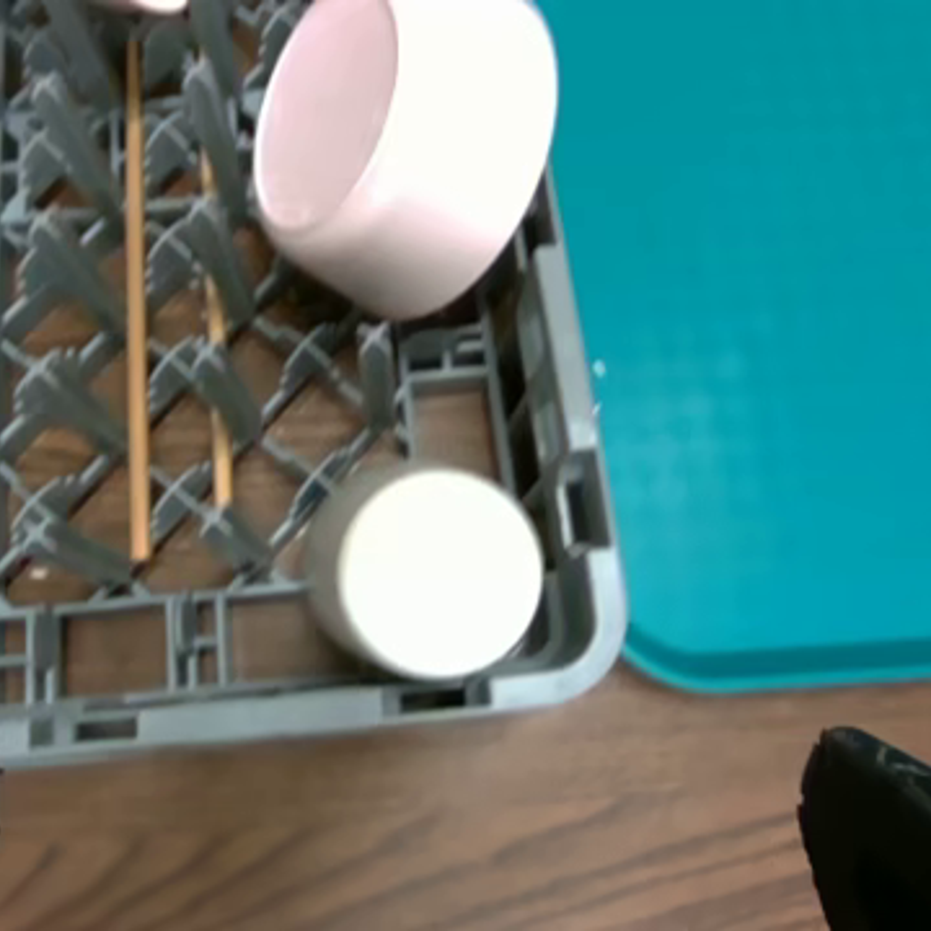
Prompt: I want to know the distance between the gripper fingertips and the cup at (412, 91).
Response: About 8.1 inches.

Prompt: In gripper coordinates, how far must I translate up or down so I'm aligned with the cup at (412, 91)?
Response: Up by 2.5 inches.

